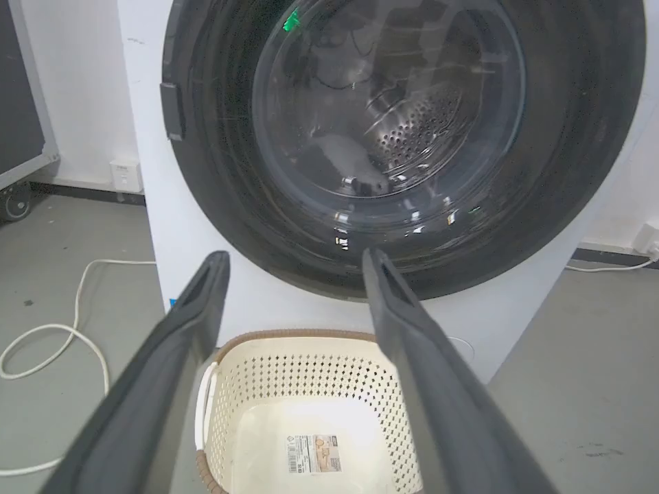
Taking 20 centimetres as the threshold, is the machine seen at (296,256) beyond it from the camera?
Answer:
yes
Which object has the greater depth, the spot at pixel (73,339) or the spot at pixel (335,158)?
Answer:
the spot at pixel (73,339)
Any idea how far the door seen at (398,137) is from the spot at pixel (300,461)?
Answer:
roughly 49.9 centimetres
